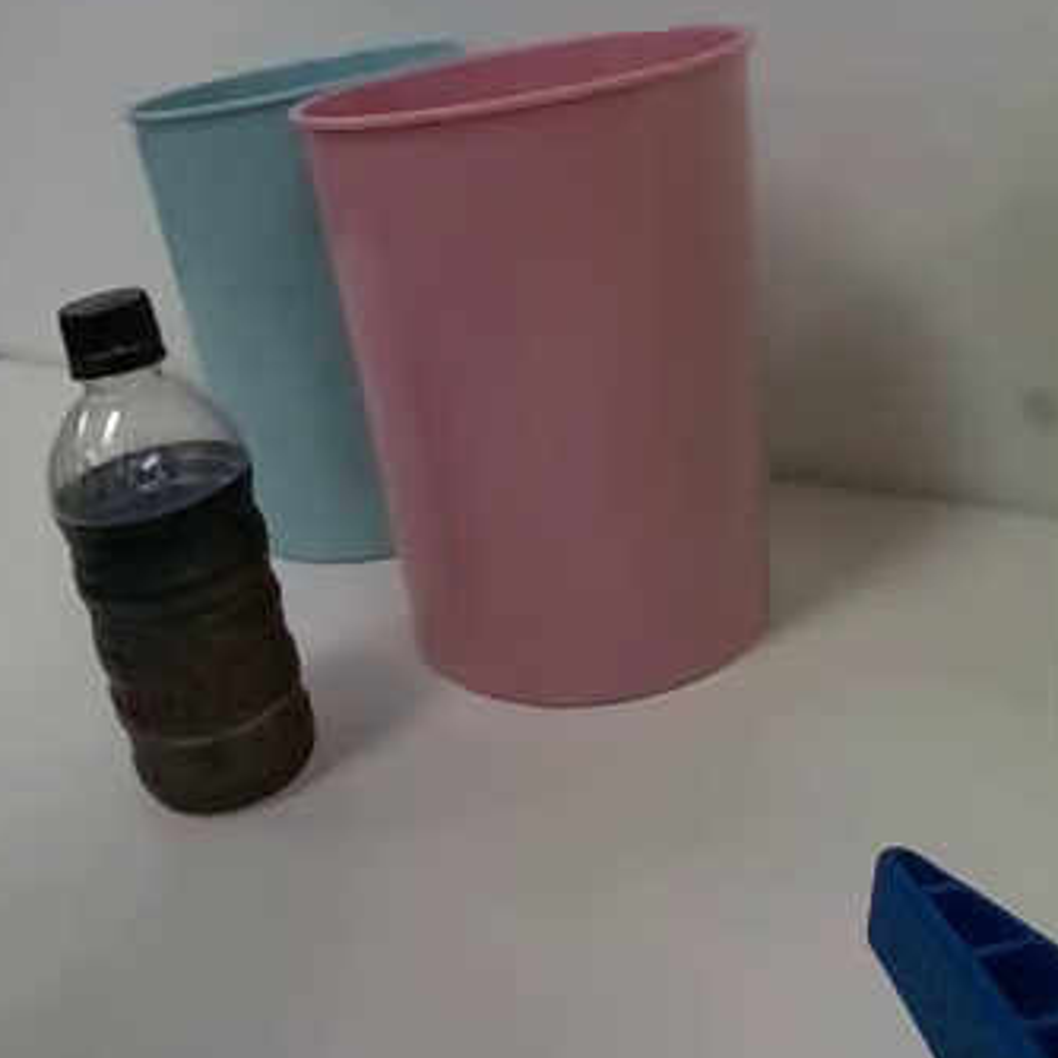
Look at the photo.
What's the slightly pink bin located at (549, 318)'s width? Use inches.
5.4 in
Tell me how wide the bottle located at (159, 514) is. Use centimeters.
6.3 cm
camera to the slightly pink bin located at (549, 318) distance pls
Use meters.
0.402 m
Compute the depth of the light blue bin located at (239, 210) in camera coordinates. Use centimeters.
53.9 cm
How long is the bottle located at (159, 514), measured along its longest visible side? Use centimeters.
18.5 cm
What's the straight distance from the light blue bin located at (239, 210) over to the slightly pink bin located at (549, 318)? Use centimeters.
19.4 cm
